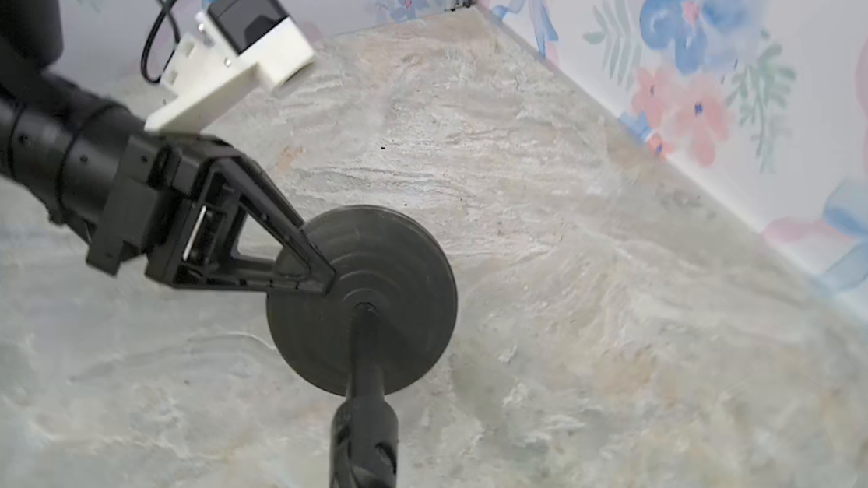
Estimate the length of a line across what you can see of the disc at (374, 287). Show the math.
Physical size ≈ 10.8 cm
Edge pixels: (319, 388), (412, 219)
Apparent size = √((412 - 319)² + (388 - 219)²) = 193 px
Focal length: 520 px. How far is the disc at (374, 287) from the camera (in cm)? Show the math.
Depth = focal length × physical size / apparent size = 520 × 10.8 / 193 = 29.1 cm
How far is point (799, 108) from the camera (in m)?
0.532
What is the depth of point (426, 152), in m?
0.604
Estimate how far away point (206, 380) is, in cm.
40.6
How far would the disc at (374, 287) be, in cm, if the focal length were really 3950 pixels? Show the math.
Depth = focal length × physical size / apparent size = 3950 × 10.8 / 193 = 221.0 cm
